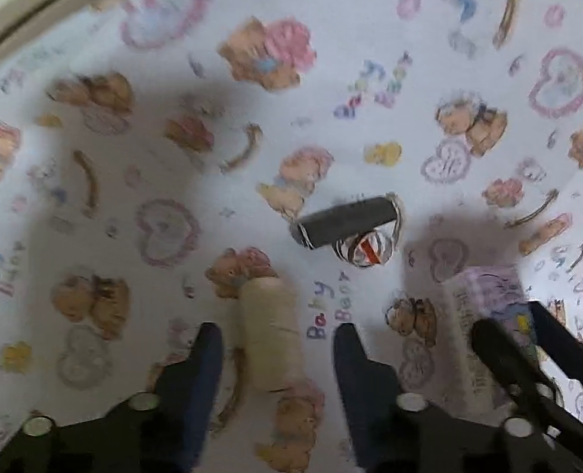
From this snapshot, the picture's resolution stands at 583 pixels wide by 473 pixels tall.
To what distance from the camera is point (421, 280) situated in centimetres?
21.0

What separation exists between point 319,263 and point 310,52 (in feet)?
0.35

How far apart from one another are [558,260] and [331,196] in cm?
18.7

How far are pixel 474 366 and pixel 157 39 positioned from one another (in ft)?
0.64

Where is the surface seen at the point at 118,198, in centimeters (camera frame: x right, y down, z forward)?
(-8.6, -1.9, 16.7)

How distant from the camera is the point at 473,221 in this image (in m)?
0.20

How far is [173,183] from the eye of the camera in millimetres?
179

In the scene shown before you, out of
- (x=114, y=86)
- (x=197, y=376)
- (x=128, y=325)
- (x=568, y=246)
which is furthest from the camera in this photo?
(x=568, y=246)

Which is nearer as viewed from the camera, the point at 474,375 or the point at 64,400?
the point at 64,400

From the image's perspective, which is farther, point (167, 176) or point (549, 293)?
point (549, 293)

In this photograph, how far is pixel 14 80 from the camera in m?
0.12

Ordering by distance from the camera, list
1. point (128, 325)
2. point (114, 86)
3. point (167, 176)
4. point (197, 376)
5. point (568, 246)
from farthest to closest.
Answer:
point (568, 246) > point (167, 176) > point (128, 325) > point (114, 86) > point (197, 376)

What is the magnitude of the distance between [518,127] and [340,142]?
88mm

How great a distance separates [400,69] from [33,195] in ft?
0.59

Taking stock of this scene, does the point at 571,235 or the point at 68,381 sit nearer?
the point at 68,381

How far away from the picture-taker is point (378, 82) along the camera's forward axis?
0.13 metres

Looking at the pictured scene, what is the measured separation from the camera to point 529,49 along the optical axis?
0.365 ft

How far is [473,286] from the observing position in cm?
16.0

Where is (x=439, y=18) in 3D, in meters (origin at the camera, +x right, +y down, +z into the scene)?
(0.055, -0.079, 0.108)

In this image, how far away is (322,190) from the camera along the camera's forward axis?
190 mm

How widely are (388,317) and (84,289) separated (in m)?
0.15

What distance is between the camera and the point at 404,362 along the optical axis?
0.602 feet

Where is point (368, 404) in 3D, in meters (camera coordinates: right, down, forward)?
(0.019, 0.041, 0.081)
